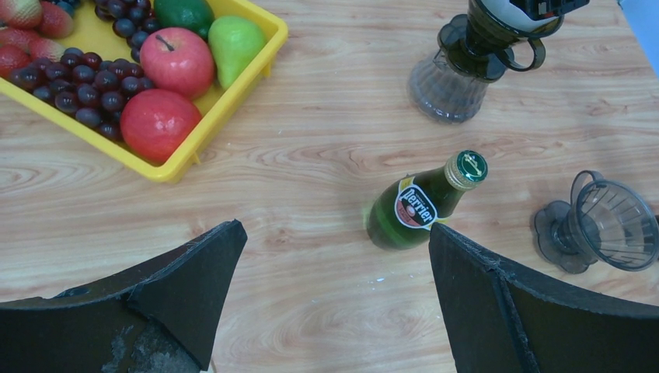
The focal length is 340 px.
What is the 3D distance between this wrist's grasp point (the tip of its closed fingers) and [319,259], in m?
0.242

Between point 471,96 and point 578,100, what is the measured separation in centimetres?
25.2

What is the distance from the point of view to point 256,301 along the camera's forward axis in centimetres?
35.6

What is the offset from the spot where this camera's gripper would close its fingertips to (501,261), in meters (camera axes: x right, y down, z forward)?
(0.051, 0.004, -0.050)

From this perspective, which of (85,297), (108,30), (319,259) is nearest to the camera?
(85,297)

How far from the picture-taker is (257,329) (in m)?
0.347

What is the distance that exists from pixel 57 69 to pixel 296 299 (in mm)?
348

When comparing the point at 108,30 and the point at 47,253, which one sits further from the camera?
the point at 108,30

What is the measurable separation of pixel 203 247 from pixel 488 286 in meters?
0.088

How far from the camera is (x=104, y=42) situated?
425 millimetres

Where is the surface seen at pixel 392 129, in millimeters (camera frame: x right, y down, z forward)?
(77, -82, 460)

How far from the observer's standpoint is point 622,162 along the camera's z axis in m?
0.513

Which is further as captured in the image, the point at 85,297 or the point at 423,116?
the point at 423,116

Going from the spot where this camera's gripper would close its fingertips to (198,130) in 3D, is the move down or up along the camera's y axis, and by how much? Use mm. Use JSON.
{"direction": "up", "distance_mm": 78}

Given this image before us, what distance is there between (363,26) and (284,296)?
1.344 feet

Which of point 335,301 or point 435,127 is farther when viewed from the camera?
point 435,127

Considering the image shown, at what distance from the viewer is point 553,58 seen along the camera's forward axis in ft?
1.858

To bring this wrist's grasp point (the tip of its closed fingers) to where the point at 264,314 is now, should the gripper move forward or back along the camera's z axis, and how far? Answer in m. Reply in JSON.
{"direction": "forward", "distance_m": 0.204}

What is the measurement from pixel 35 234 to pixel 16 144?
0.108 m

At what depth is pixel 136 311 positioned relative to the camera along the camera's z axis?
0.240ft

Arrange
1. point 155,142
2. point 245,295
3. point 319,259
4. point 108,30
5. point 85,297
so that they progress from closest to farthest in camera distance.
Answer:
point 85,297, point 155,142, point 245,295, point 319,259, point 108,30

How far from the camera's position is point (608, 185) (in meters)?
0.393

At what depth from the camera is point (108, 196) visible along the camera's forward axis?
0.365 metres

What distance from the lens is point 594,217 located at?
16.61 inches

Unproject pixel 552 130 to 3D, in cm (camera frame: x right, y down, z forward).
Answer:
(33.1, -9.0, 51.0)

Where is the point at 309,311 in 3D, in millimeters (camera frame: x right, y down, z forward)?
(-28, 132, 362)

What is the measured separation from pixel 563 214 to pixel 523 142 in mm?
119
